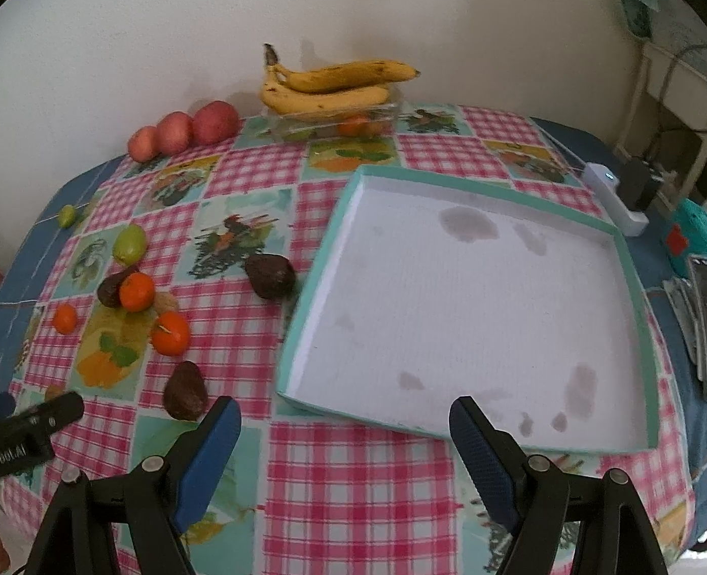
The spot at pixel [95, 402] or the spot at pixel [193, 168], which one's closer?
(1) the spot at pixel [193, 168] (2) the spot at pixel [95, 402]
2
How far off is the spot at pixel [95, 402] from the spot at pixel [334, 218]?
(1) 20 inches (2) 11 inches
2
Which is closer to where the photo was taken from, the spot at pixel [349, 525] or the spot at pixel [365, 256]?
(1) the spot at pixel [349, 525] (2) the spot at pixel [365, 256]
1
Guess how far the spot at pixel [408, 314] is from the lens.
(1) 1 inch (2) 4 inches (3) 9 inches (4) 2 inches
3
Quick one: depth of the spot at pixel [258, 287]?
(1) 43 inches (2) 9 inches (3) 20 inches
2
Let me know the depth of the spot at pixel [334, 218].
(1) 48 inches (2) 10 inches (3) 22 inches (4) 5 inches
2
